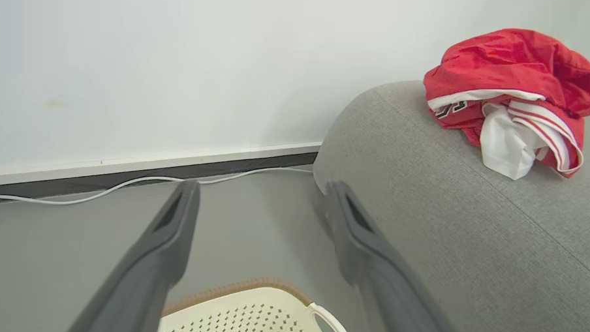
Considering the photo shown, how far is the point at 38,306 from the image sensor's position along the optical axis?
382 millimetres

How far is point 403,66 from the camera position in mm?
774

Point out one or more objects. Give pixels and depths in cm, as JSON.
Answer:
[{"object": "pale wall", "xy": [94, 46], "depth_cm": 41.6}]

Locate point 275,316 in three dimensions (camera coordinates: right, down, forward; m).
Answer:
(-0.025, 0.196, 0.408)

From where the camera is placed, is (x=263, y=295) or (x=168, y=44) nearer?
(x=263, y=295)

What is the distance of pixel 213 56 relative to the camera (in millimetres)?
522

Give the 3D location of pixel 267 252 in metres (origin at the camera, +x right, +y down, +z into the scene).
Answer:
(-0.050, 0.159, 0.582)

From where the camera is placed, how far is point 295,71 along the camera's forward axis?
634 millimetres

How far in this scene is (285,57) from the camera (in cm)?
60.0

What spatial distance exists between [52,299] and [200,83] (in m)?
0.405

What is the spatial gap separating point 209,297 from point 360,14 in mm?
558

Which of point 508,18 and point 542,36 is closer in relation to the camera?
point 542,36

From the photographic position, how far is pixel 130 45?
0.442m

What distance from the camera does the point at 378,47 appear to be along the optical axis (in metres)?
0.697

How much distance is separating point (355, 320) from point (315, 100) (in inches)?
17.34

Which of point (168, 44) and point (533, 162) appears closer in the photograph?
point (533, 162)

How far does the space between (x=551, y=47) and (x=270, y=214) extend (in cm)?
48.9

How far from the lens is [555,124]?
38.1 centimetres
